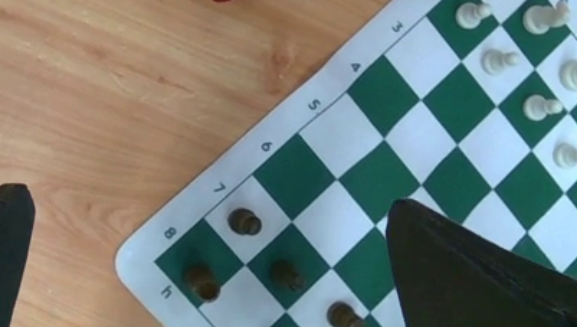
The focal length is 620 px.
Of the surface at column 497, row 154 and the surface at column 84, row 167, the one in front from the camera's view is the surface at column 84, row 167.
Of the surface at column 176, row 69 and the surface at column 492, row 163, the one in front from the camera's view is the surface at column 176, row 69.
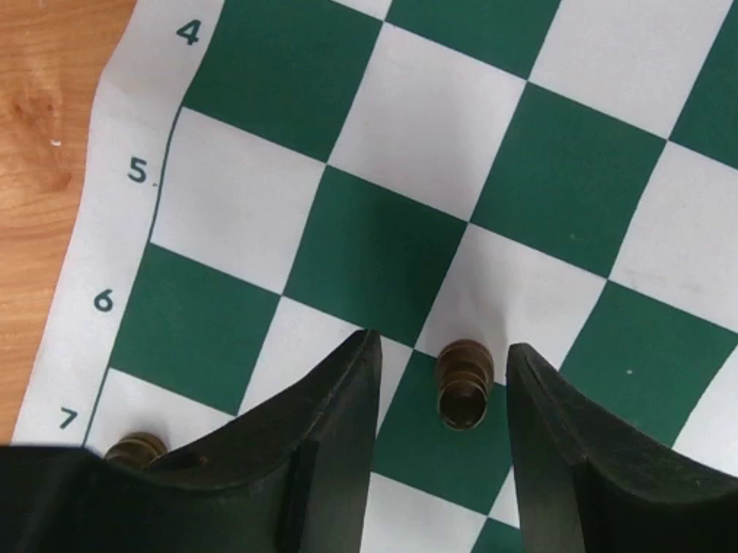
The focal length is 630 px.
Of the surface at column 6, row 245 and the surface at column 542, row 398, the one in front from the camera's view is the surface at column 542, row 398.
